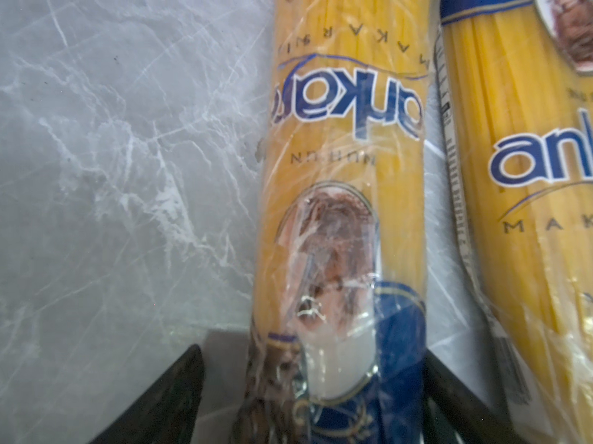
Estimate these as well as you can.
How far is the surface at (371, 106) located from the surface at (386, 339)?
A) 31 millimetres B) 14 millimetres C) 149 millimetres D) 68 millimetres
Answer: D)
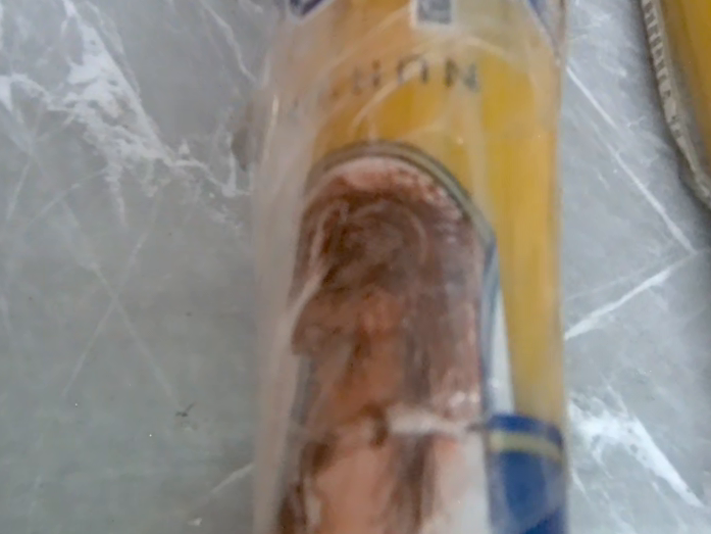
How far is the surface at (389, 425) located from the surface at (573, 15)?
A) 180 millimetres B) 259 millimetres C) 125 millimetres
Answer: C)
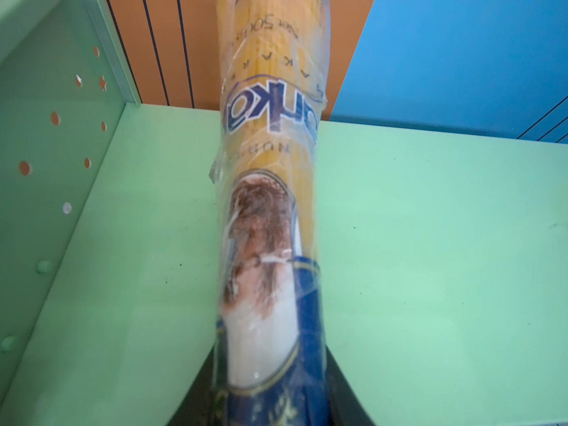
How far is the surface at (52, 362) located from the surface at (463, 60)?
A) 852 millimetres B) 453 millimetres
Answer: B)
